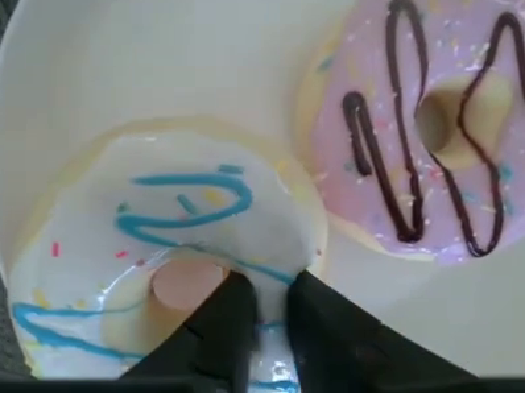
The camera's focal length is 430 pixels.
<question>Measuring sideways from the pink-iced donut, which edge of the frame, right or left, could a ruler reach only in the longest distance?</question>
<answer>left</answer>
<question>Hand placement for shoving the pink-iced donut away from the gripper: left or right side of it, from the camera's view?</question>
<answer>left</answer>
